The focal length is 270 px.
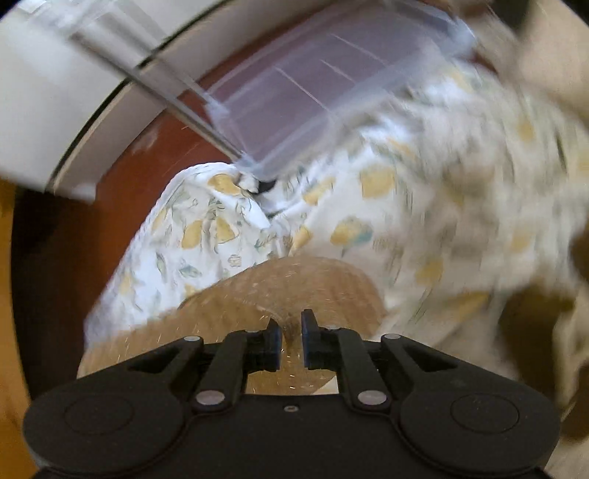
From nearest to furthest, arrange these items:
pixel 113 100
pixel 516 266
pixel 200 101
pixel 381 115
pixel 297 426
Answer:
1. pixel 297 426
2. pixel 516 266
3. pixel 381 115
4. pixel 113 100
5. pixel 200 101

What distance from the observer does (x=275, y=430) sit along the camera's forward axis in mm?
47

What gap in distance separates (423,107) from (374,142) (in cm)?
7.1

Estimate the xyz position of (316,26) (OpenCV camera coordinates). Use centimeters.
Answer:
(3.2, -33.9, 30.2)

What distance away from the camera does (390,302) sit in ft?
0.766

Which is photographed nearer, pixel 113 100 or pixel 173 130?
pixel 113 100

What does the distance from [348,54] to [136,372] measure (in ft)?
1.238

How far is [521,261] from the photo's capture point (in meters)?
0.196

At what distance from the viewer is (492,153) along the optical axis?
8.49 inches

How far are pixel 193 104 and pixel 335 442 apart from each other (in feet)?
1.627

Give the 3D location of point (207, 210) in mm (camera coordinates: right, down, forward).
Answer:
(-107, -56, 324)

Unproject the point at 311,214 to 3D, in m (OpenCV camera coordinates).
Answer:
(0.017, -0.042, 0.275)

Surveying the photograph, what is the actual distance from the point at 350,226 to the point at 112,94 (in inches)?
16.03

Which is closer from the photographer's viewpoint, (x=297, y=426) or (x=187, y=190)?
(x=297, y=426)

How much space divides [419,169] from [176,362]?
25.4 cm

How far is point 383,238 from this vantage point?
0.258m

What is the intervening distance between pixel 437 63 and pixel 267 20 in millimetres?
288

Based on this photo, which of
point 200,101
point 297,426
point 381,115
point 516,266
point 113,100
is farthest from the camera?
point 200,101

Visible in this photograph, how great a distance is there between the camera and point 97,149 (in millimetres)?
375

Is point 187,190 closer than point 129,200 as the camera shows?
Yes

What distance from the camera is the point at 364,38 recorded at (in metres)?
0.273

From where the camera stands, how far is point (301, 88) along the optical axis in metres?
0.296

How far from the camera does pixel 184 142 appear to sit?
0.388m
